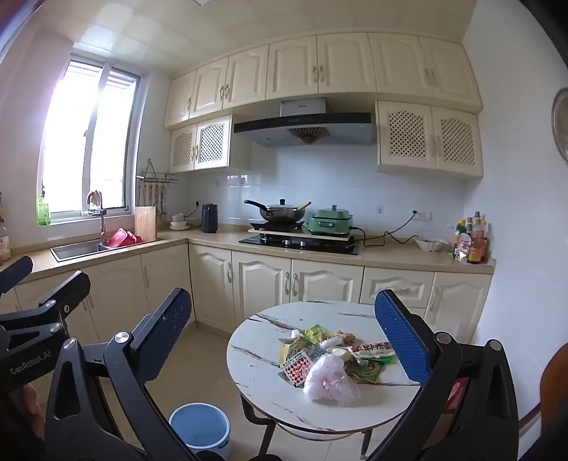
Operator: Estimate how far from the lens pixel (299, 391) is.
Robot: about 36.3 centimetres
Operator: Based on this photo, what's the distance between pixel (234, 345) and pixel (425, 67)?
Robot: about 175.6 centimetres
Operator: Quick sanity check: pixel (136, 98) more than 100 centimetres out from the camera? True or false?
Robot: true
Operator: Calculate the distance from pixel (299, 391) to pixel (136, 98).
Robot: about 237.6 centimetres
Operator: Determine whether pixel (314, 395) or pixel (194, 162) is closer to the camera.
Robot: pixel (314, 395)
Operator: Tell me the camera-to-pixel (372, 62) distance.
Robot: about 101.3 centimetres
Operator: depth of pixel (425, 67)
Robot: about 89.0 centimetres
